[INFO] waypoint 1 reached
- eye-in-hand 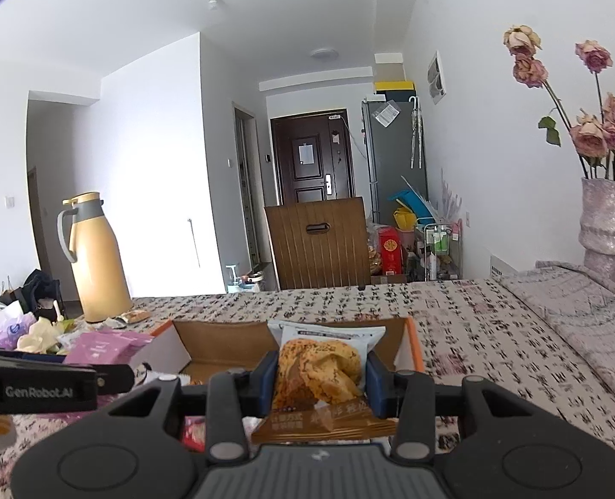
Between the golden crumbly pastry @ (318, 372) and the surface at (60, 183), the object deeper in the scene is the surface at (60, 183).
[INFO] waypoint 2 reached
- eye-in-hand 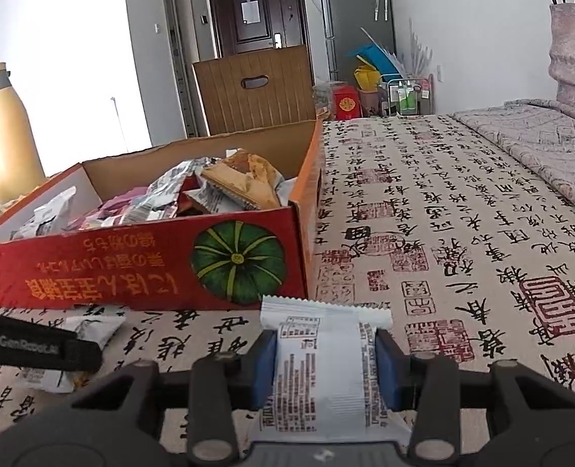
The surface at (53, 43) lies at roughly 8 ft from the camera.
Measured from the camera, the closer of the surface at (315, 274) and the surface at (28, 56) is the surface at (315, 274).
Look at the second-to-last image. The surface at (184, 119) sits 9 ft from the camera.
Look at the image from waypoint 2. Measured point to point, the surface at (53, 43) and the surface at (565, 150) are 11 ft apart.
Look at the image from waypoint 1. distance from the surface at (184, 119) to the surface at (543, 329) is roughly 10 ft
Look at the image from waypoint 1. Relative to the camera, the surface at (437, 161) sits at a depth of 8 ft.
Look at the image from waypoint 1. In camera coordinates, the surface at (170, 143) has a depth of 9 ft.
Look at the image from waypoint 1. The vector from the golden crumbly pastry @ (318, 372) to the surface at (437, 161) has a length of 9 ft.
